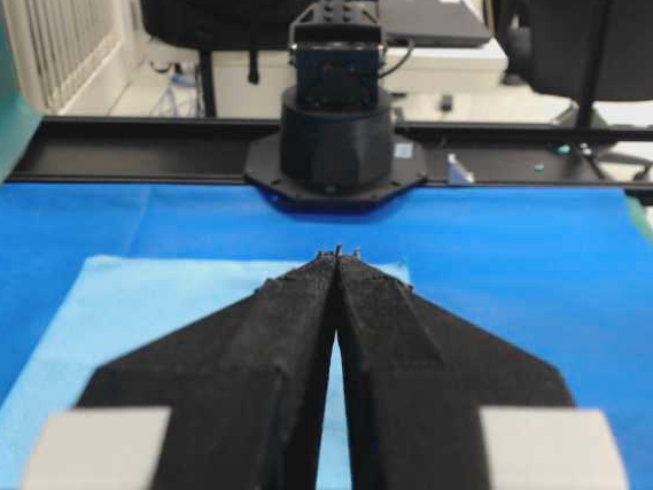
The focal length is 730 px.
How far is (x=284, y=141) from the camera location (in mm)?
800

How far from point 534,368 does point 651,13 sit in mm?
1792

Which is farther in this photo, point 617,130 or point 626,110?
point 626,110

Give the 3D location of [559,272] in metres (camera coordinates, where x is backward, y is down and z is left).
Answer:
(-0.683, 0.026, -0.218)

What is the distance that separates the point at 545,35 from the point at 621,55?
0.197m

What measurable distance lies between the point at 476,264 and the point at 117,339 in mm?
597

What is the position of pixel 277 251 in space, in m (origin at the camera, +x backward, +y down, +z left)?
(-0.708, 0.007, 0.048)

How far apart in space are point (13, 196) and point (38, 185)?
3.3 cm

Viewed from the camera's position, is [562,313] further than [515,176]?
No

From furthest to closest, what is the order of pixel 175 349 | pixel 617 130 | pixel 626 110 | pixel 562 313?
1. pixel 626 110
2. pixel 617 130
3. pixel 562 313
4. pixel 175 349

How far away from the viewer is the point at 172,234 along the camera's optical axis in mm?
736

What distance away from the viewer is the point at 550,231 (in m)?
0.748

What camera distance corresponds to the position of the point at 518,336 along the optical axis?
0.144m

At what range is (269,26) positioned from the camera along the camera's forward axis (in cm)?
133.8

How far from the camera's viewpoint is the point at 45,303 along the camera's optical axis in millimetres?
631

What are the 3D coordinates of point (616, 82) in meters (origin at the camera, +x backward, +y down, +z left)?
(-1.716, -0.384, -0.684)

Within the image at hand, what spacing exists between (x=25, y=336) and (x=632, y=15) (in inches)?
69.76

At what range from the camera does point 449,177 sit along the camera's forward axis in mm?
846

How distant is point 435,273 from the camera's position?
2.226 feet

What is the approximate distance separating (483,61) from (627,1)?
2.101ft

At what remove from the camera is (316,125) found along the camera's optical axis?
75.0cm

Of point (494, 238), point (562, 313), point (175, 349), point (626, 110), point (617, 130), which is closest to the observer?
point (175, 349)
